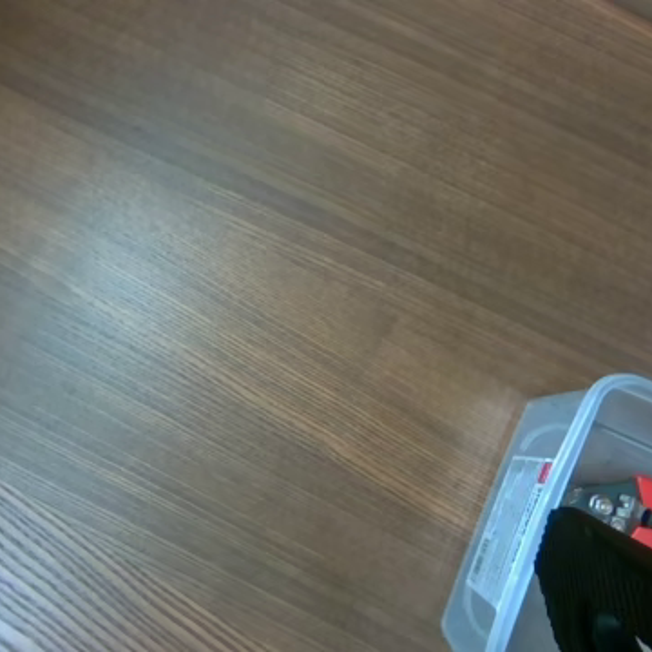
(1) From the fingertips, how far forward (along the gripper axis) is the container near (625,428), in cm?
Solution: 23.6 cm ahead.
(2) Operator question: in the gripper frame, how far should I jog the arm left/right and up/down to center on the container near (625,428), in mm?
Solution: Shift 229 mm right and 149 mm down.
